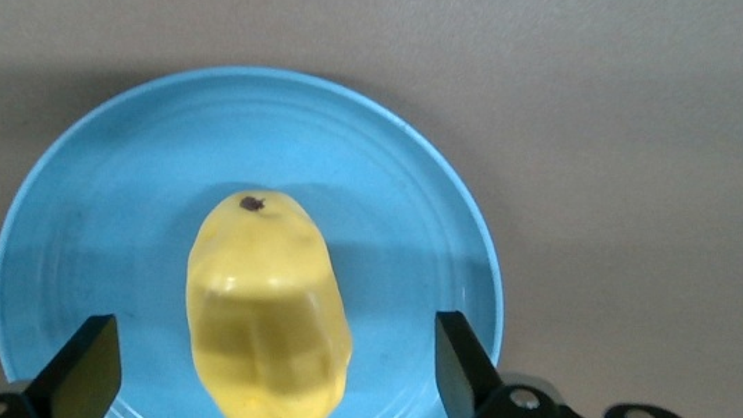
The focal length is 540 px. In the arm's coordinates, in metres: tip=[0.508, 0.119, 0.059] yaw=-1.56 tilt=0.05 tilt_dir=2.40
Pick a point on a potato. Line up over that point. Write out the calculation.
Potato: pixel (267, 316)
Where the gripper would land: (278, 324)
Offset right in the image ≈ -0.003 m
Offset up in the image ≈ 0.003 m
Image right, in the arm's axes = (cos(yaw), sin(yaw)) = (cos(-1.56), sin(-1.56)) = (0.011, -1.000)
Image up, in the arm's axes = (-sin(yaw), cos(yaw)) = (1.000, 0.011)
Move = offset right × image right + offset up × image up = -0.003 × (0.011, -1.000) + 0.003 × (1.000, 0.011) = (0.003, 0.003) m
New position = tip + move = (0.508, 0.119) + (0.003, 0.003) = (0.511, 0.122) m
Length of the move = √(0.003² + 0.003²) = 0.004 m
Lined up already (within 0.02 m)? 0.004 < 0.02, so yes
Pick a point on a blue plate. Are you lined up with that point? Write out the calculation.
Blue plate: pixel (117, 201)
Where the gripper would land: (278, 324)
Offset right in the image ≈ -0.069 m
Offset up in the image ≈ 0.025 m
Image right, in the arm's axes = (cos(yaw), sin(yaw)) = (cos(-1.56), sin(-1.56)) = (0.011, -1.000)
Image up, in the arm's axes = (-sin(yaw), cos(yaw)) = (1.000, 0.011)
Move = offset right × image right + offset up × image up = -0.069 × (0.011, -1.000) + 0.025 × (1.000, 0.011) = (0.024, 0.069) m
New position = tip + move = (0.508, 0.119) + (0.024, 0.069) = (0.532, 0.188) m
Length of the move = √(0.024² + 0.069²) = 0.073 m
Lined up (within 0.02 m)? 0.073 ≥ 0.02, so no
